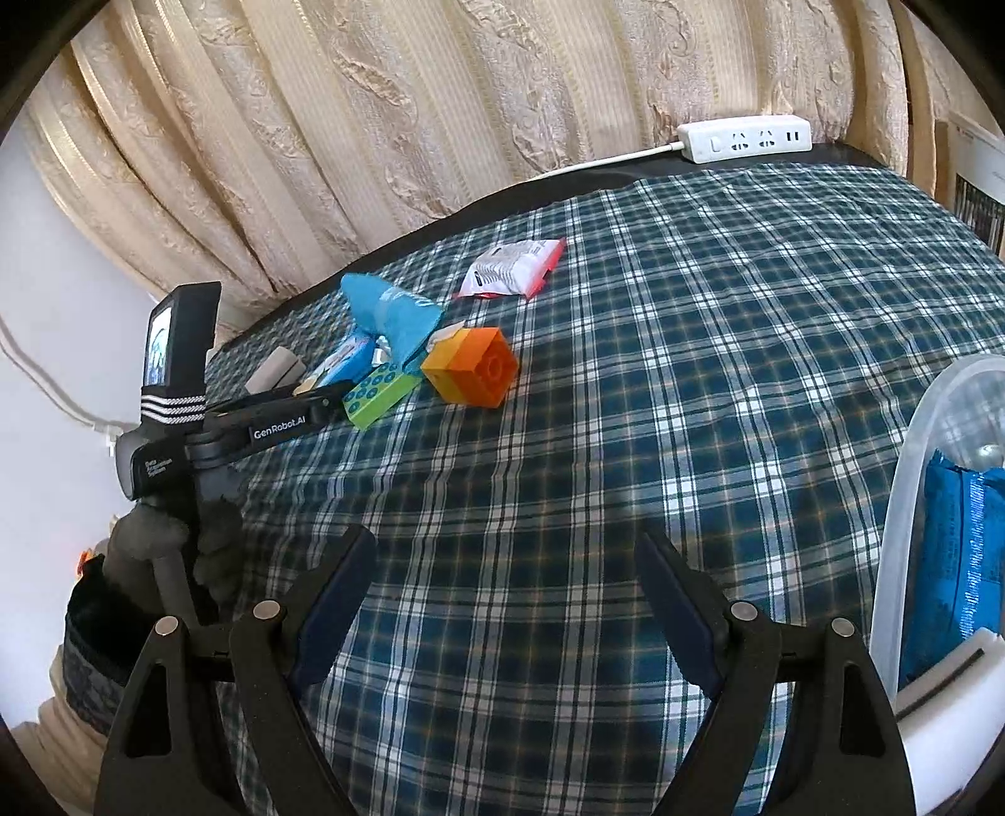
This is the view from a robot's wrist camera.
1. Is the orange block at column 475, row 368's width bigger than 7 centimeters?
no
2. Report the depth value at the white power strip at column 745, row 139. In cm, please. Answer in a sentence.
The white power strip at column 745, row 139 is at a depth of 28.0 centimeters.
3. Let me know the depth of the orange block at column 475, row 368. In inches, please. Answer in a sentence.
The orange block at column 475, row 368 is at a depth of 7.5 inches.
